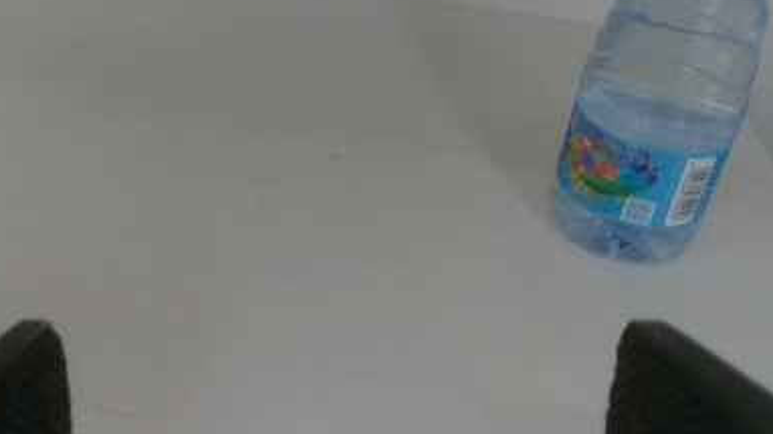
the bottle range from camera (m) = 0.358
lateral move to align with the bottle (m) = 0.139 to the right
